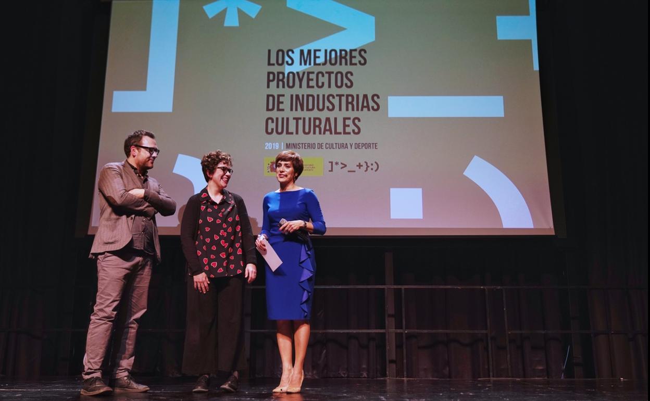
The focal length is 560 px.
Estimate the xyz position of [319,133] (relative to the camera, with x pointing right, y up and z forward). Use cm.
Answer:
(-4, 45, 379)

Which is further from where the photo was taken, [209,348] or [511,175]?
[511,175]

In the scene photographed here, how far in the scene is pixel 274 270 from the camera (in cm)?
253

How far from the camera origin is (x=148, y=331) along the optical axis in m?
3.84

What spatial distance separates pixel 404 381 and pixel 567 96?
239 centimetres

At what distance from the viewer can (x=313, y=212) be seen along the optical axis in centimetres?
257

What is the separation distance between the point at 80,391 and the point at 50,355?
178 centimetres

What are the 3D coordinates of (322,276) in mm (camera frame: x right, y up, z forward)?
(-17, -546, 4043)

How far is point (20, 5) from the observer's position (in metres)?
4.25

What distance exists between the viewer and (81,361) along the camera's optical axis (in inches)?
158

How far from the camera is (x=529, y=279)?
404 centimetres

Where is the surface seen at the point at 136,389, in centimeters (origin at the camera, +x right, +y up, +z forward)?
(-83, -83, 248)

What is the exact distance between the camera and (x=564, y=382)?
325 centimetres

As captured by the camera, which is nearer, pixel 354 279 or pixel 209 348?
pixel 209 348

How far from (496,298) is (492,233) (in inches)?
25.2

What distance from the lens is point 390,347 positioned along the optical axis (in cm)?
379

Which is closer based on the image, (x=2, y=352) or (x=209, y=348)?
(x=209, y=348)

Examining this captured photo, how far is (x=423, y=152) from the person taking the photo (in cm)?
376

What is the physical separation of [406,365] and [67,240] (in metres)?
2.58

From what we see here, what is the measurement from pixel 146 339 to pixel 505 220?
2.59m

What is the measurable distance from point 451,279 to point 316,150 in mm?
1335
